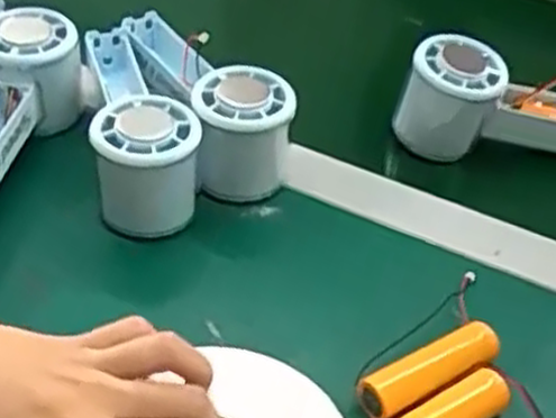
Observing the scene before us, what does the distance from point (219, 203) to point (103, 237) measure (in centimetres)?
7.0

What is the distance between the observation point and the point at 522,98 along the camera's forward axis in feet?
1.742

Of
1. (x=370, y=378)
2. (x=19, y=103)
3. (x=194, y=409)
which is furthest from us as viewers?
(x=19, y=103)

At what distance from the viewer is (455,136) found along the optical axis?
0.531m

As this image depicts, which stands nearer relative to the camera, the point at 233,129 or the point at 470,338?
the point at 470,338

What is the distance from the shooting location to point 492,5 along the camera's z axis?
757 mm

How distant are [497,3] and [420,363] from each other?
17.98 inches

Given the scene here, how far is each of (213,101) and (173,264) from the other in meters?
0.092

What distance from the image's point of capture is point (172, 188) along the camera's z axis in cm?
43.8

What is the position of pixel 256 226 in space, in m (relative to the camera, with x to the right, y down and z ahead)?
(-0.012, 0.010, 0.483)

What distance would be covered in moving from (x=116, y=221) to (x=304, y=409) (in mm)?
145

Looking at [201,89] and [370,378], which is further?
[201,89]

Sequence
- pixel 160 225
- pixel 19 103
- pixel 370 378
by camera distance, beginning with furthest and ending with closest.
pixel 19 103 > pixel 160 225 > pixel 370 378

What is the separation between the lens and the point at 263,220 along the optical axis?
0.487m

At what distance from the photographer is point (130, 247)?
464 millimetres

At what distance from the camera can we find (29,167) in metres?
0.499

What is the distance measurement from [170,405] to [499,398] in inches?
6.07

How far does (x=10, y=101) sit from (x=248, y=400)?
0.768 feet

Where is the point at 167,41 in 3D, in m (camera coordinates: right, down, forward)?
(-0.072, -0.109, 0.554)

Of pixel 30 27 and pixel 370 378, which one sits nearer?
pixel 370 378

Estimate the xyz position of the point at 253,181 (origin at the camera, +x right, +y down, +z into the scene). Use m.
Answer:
(-0.014, -0.016, 0.488)

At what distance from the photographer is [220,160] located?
473 mm

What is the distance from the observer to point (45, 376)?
316 millimetres
